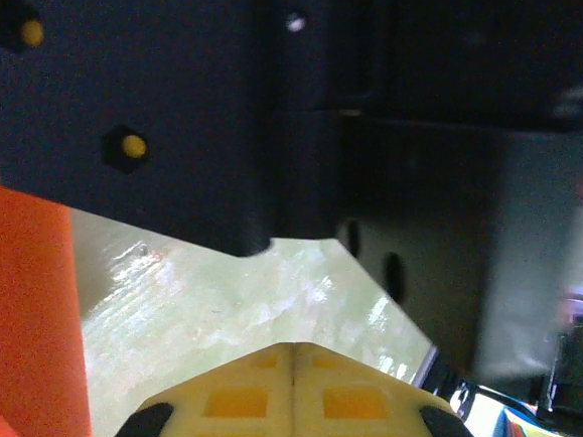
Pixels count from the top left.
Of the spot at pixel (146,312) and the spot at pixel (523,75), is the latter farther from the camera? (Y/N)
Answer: N
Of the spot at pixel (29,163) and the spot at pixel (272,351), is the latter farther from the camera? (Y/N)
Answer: Y
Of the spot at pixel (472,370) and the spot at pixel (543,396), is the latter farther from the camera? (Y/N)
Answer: Y
